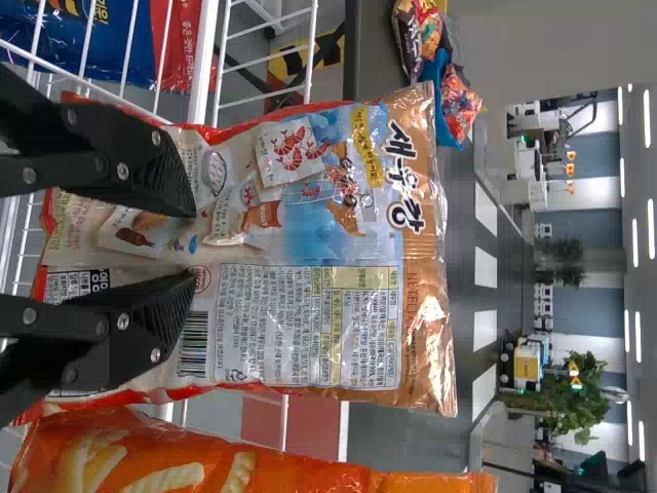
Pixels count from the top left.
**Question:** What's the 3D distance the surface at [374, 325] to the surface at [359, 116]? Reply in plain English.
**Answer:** As the crow flies, the surface at [374, 325] to the surface at [359, 116] is 9.8 centimetres.

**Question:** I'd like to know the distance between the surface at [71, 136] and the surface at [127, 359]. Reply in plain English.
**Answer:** The direct distance between the surface at [71, 136] and the surface at [127, 359] works out to 7.2 centimetres.

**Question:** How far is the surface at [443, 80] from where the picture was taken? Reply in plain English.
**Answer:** The distance between the lens and the surface at [443, 80] is 125.4 centimetres.

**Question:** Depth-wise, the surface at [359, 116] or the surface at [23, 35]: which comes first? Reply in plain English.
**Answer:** Of the surface at [359, 116] and the surface at [23, 35], nearest the camera position is the surface at [359, 116].

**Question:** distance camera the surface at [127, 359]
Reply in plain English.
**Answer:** By my estimate, the surface at [127, 359] is 13.3 centimetres from the camera.

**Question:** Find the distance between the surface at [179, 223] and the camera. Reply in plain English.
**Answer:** The surface at [179, 223] sits 18.4 centimetres from the camera.

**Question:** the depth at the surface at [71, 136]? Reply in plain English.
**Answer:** From where the picture was taken, the surface at [71, 136] is about 11.4 centimetres away.

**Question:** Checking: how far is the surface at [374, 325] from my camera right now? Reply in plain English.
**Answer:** The distance from the camera to the surface at [374, 325] is 17.4 centimetres.

